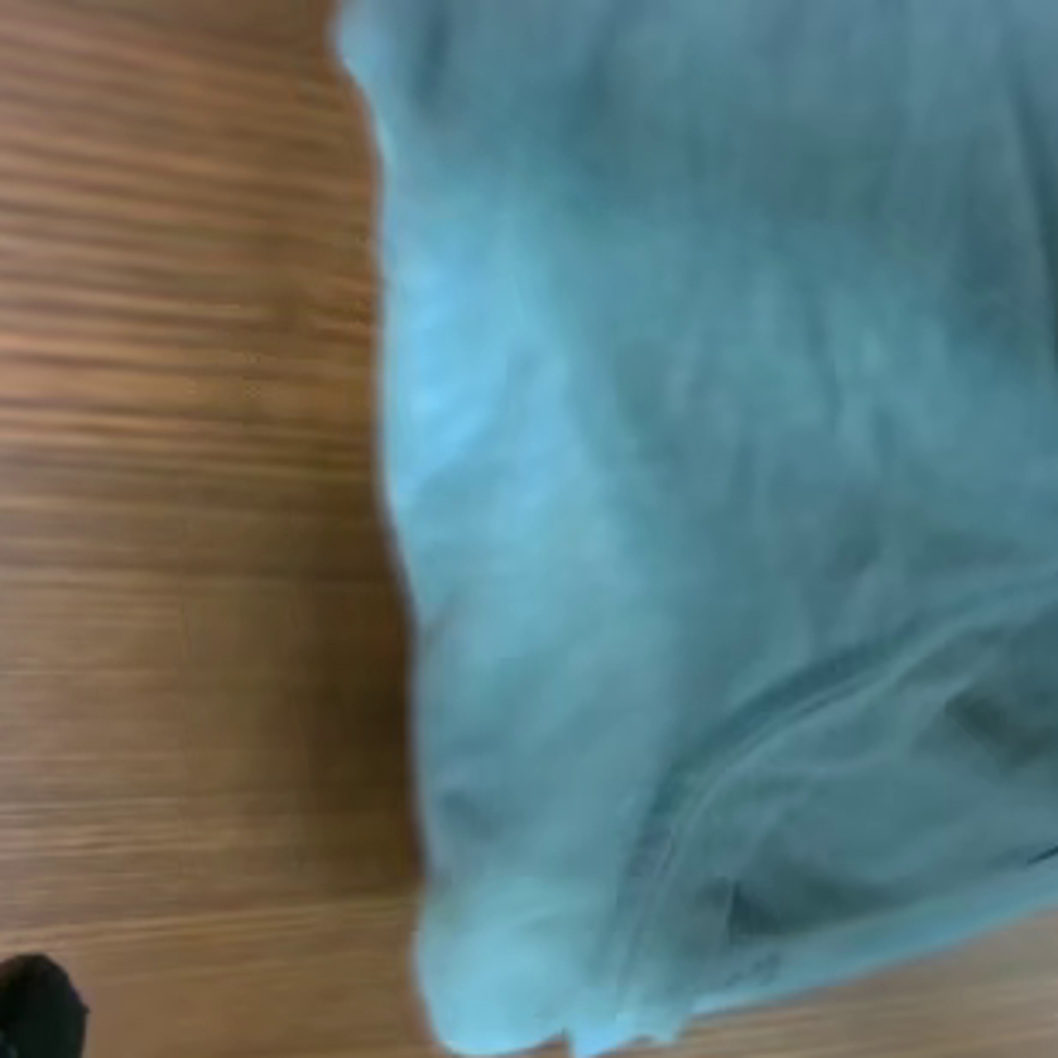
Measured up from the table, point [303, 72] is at 0mm.
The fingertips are 89mm off the table.
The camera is 147mm above the table.
